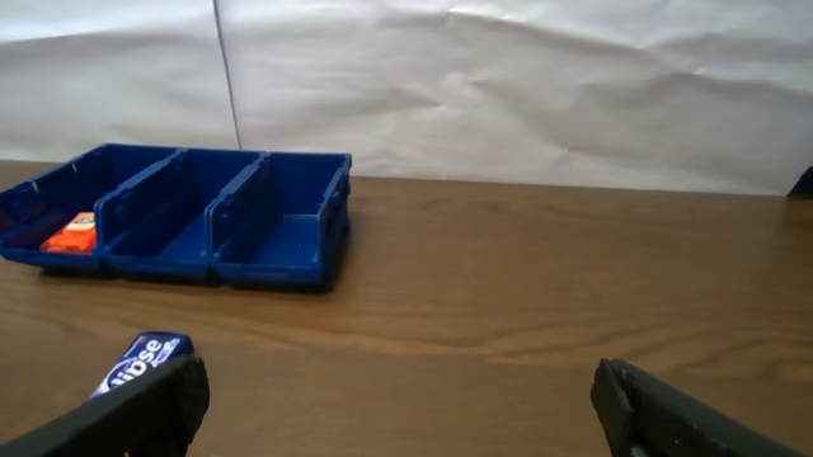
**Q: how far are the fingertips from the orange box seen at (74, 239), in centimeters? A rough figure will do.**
I estimate 43 centimeters.

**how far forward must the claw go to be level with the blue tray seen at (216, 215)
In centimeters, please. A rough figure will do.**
I'd say 24 centimeters.

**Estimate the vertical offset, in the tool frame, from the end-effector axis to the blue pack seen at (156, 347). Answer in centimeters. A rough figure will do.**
The TCP, moving up or down in the gripper's frame to center on the blue pack seen at (156, 347), needs to go 13 centimeters down.

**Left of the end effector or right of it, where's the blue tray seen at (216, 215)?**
Left, I think.

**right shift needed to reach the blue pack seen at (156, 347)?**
No

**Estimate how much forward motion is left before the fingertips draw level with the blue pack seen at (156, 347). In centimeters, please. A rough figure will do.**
Around 14 centimeters to go.

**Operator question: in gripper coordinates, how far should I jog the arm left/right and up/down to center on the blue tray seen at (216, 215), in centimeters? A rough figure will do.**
In gripper coordinates, pointing the fingers straight at the blue tray seen at (216, 215) calls for a shift of 17 centimeters to the left and 8 centimeters down.

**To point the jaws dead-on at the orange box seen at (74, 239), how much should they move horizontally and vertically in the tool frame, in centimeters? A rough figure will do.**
Move 32 centimeters to the left and 12 centimeters down.

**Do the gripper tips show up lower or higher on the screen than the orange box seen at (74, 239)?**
The gripper tips are lower in the image.

